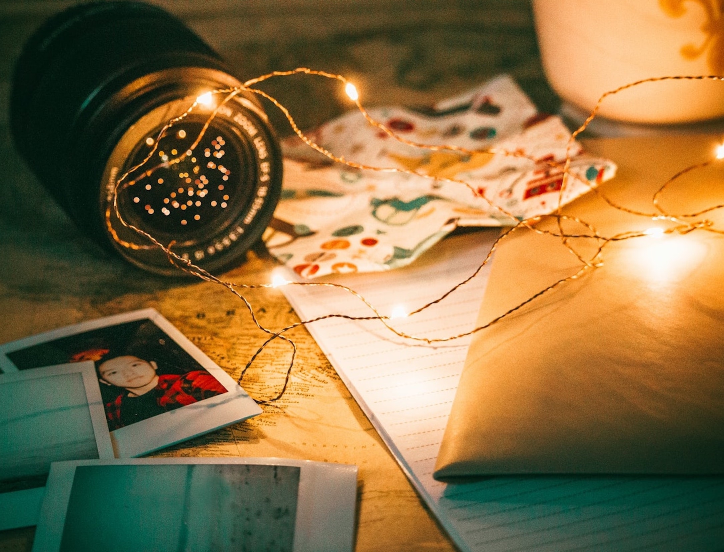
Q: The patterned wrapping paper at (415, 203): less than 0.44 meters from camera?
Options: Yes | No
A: Yes
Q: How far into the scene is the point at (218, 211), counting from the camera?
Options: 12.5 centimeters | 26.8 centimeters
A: 26.8 centimeters
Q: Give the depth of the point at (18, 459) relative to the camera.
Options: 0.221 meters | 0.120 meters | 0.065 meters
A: 0.221 meters
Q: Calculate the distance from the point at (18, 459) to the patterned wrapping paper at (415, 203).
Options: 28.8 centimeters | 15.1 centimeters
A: 15.1 centimeters
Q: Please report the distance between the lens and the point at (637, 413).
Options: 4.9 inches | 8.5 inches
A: 8.5 inches
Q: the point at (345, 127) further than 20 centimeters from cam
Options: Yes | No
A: Yes
